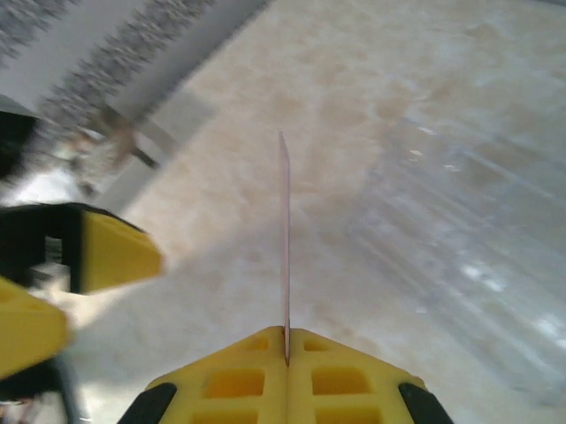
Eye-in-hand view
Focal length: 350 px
Depth to the spot at (x=426, y=314), please.
A) 30.6 centimeters
B) 67.2 centimeters
C) 147.5 centimeters
D) 13.9 centimeters
-> A)
Work out how far the spot at (x=188, y=111) is from the spot at (x=426, y=314).
A) 46.2 centimeters
B) 178.1 centimeters
C) 90.7 centimeters
-> A)
Is the spot at (x=119, y=345) more in the foreground than the spot at (x=188, y=111)?
A) No
B) Yes
-> B)
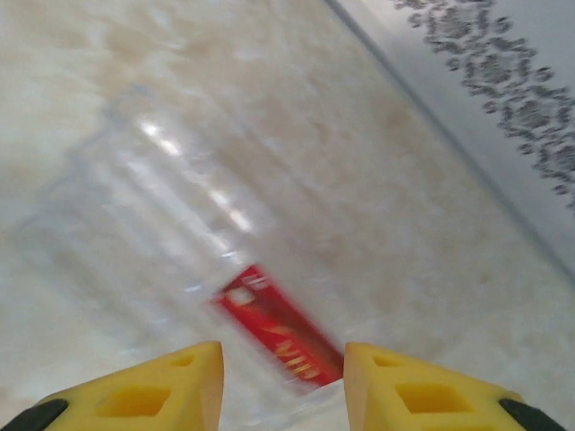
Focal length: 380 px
Depth to the spot at (x=426, y=41), please.
A) 19.8 centimeters
B) 39.2 centimeters
-> B)
Work out how far the spot at (x=403, y=237) is from the spot at (x=276, y=348).
A) 19.1 centimeters
B) 12.2 centimeters
-> A)
Is the spot at (x=276, y=348) more in the foreground than the spot at (x=140, y=51)?
A) Yes
B) No
-> A)
